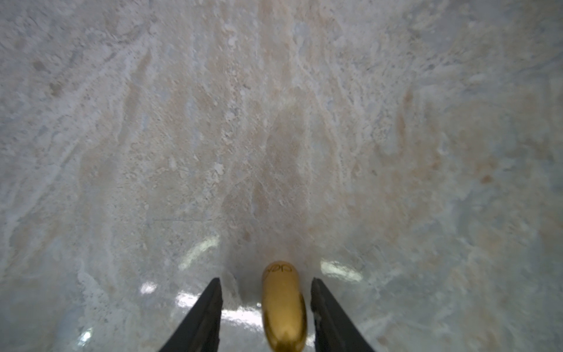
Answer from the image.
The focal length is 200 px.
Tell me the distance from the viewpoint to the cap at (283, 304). 7.3 centimetres or so.
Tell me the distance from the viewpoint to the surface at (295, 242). 10.2 centimetres or so.
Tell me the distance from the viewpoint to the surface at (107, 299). 10.3 centimetres or so.
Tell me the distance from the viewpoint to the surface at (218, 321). 8.9 centimetres or so.
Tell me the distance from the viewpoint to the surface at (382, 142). 10.0 centimetres or so.
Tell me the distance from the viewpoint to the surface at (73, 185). 10.1 centimetres or so.
